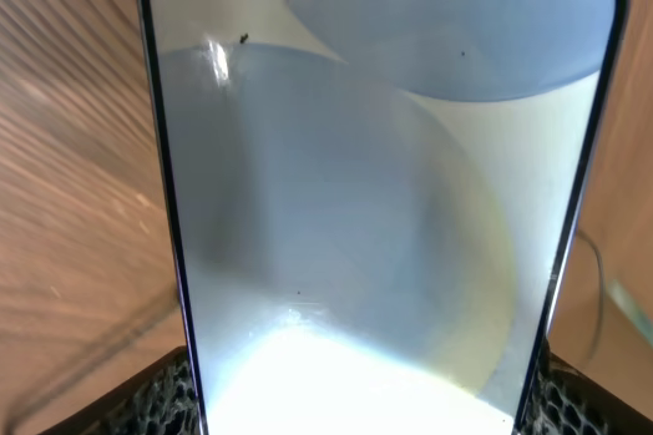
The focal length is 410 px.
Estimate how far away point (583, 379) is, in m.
0.075
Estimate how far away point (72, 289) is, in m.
0.222
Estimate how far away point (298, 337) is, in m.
0.086
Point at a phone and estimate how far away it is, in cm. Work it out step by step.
Location: (378, 124)
Endpoints: (170, 223), (575, 223)
Apparent span = 575 − 170 = 405 px
Real span ≈ 7.7 cm
Distance = focal length × real span / apparent span = 410 × 7.7 / 405 = 7.8 cm
